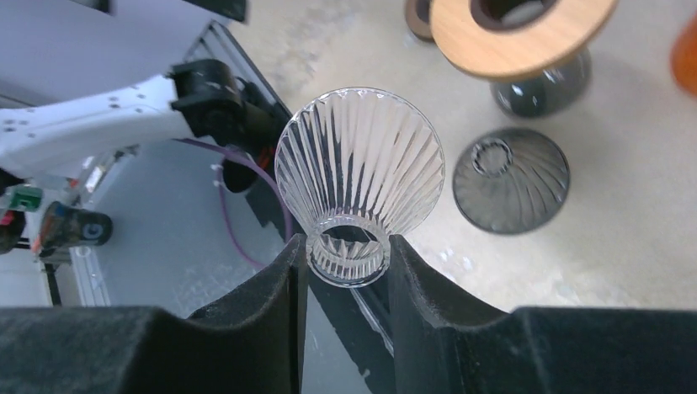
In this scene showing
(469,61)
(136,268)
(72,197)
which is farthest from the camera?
(72,197)

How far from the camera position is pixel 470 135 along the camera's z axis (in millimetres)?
390

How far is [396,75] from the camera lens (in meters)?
0.454

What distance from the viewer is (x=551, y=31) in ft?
0.747

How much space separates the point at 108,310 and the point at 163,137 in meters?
0.461

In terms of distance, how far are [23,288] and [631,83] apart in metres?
3.390

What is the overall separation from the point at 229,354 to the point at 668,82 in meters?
0.405

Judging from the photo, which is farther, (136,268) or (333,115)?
(136,268)

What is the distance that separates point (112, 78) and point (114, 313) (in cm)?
78.2

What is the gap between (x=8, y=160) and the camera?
0.392 m

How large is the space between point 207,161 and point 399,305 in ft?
1.854

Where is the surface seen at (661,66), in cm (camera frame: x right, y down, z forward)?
(27.1, -11.2, 31.1)

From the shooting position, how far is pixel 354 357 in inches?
15.91

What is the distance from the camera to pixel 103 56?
2.067 feet

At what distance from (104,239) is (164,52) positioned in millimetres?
380

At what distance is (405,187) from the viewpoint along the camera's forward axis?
0.170 m

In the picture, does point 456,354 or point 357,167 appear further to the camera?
point 357,167

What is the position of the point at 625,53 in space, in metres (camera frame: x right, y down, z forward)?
(0.252, -0.130, 0.327)

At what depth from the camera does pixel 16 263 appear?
101.44 inches

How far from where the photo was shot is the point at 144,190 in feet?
2.286

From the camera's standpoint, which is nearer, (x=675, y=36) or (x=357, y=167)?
(x=357, y=167)

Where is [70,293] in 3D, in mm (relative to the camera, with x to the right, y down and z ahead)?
(-1949, 676, 2549)

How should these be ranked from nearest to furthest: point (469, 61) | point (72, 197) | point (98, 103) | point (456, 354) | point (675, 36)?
point (456, 354) → point (469, 61) → point (675, 36) → point (98, 103) → point (72, 197)
